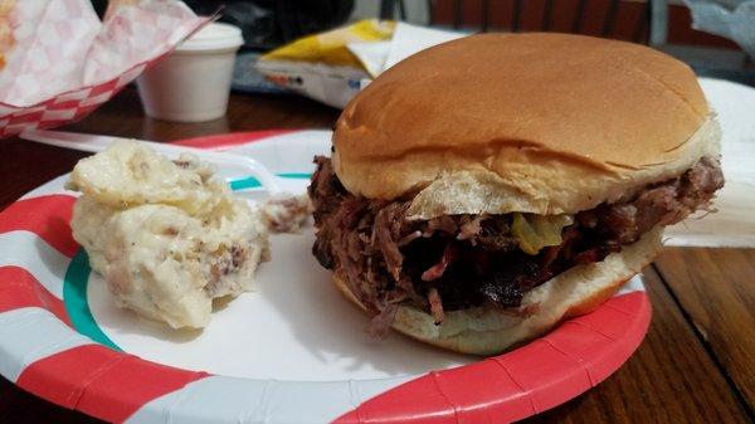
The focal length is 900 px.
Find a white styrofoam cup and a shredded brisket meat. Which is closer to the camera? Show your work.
White styrofoam cup: pixel (193, 77), depth ≈ 48.7 cm
Shredded brisket meat: pixel (475, 243), depth ≈ 26.0 cm
Depths: 26.0 < 48.7
Answer: shredded brisket meat
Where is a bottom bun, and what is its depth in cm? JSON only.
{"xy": [535, 301], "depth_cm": 27.4}
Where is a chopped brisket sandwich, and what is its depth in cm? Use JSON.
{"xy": [510, 181], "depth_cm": 25.8}
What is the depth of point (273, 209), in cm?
35.9
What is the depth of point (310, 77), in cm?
52.2
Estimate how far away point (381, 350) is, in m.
0.282
